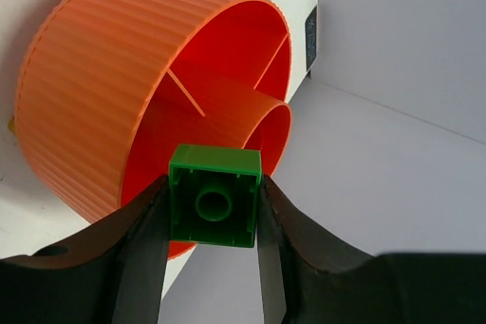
<question>Compared to the orange bowl at (87, 86), does the green lego at (214, 201) lie to the left or the right in this wrist-camera image?</question>
<answer>right</answer>
<question>With the central cup at (271, 129) as the goal, is the required motion of the orange bowl at (87, 86) to the left or to the right in the image?</question>
<answer>right</answer>
<question>In camera depth, does carrying the central cup at (271, 129) to the orange bowl at (87, 86) take it farther from the lens or closer to the lens?</question>
<answer>closer</answer>
<question>To get to the green lego at (214, 201), which way along the depth axis does the central cup at (271, 129) move, closer to the camera or farther from it?</question>
<answer>closer</answer>
<question>On screen, must the orange bowl at (87, 86) move down or up to reach the green lego at (214, 201)?</question>
<answer>down</answer>
